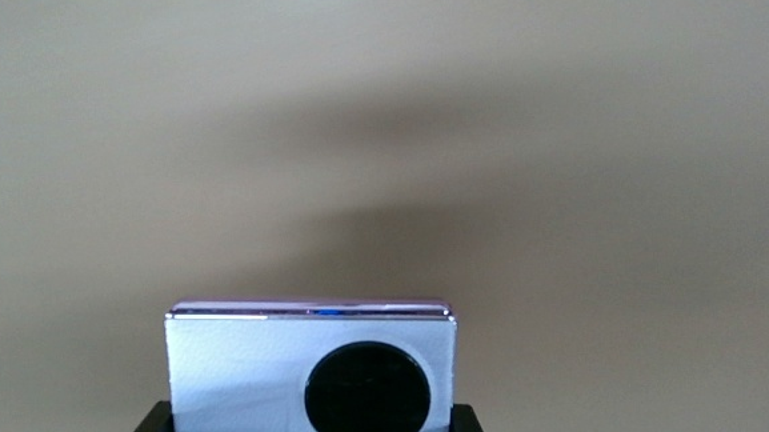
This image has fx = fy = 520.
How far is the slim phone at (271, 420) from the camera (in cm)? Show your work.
True size ≈ 7.0 cm
Endpoints: (175, 420), (449, 420)
Size in the image = 449 - 175 = 274 px
Depth = focal length * true size / size in the image = 520 * 7.0 / 274 = 13.3 cm
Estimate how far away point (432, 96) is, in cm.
25.8
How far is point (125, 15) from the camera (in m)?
0.25
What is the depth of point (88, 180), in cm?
27.2
